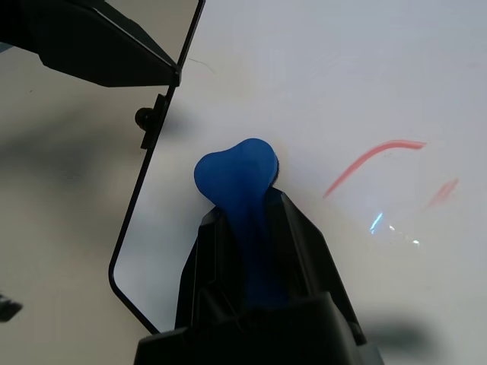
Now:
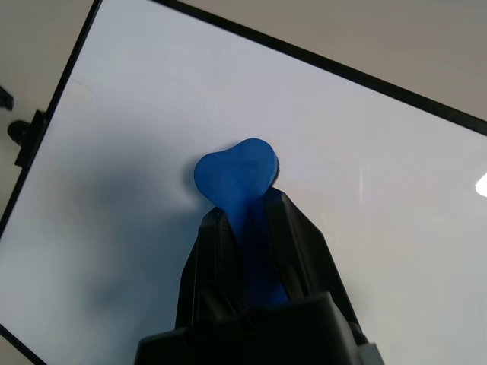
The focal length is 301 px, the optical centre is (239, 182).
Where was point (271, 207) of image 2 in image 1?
on the gripper
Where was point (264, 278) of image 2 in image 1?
moved
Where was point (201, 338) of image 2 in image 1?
on the gripper
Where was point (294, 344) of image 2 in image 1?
on the gripper
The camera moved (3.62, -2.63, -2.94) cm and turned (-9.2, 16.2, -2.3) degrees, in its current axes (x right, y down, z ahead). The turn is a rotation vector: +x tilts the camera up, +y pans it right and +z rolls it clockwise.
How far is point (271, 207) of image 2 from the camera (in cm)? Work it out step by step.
In image 1: it moves with the camera, so can't triangulate
Depth ≈ 10.6 cm
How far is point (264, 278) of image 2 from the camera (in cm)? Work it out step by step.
In image 1: it moved, so can't triangulate
Depth ≈ 11.6 cm
